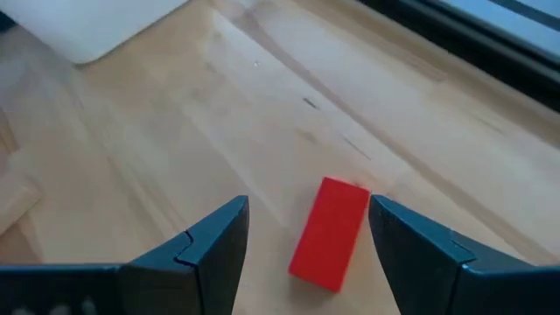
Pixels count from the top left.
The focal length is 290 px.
The gap from the gripper tips to the red block seen at [332, 231] is around 63 mm.
